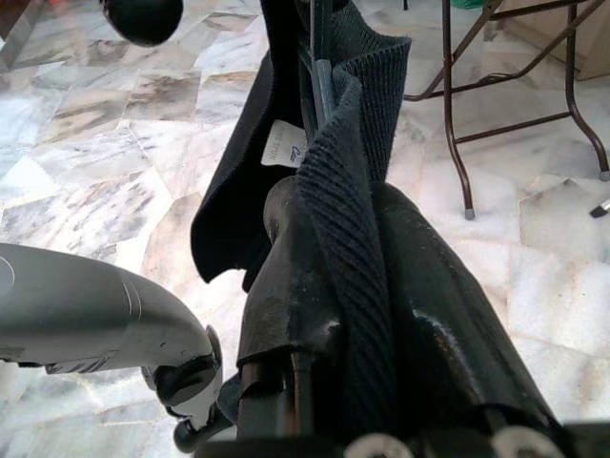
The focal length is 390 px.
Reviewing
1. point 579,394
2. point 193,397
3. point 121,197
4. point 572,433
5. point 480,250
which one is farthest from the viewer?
point 121,197

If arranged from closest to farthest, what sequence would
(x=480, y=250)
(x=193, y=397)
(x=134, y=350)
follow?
(x=134, y=350)
(x=193, y=397)
(x=480, y=250)

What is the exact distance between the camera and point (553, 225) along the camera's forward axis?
3.514 ft

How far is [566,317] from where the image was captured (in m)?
0.895

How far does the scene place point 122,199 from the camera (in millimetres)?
1434

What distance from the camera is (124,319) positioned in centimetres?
32.4

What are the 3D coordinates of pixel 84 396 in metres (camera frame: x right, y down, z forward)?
(-0.531, 0.411, 0.917)

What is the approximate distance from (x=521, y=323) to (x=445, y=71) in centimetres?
68.7

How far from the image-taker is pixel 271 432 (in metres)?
0.073

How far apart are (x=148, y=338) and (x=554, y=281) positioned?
967mm

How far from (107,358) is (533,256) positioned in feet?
3.349

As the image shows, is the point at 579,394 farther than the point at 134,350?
Yes

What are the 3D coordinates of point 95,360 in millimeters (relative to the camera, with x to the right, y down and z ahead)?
(-179, 116, 327)

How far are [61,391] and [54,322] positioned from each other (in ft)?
2.766

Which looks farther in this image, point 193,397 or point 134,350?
point 193,397

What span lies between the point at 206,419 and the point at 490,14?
2.810ft

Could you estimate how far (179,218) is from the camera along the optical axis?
1304 millimetres

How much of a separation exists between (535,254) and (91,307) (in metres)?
1.047

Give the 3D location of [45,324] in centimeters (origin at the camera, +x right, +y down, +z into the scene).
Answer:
(-18.6, 7.2, 27.4)

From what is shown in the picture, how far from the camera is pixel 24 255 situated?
286mm

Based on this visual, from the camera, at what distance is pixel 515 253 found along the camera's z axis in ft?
3.355

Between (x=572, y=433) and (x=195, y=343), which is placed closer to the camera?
(x=572, y=433)

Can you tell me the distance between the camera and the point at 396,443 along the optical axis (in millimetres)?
69
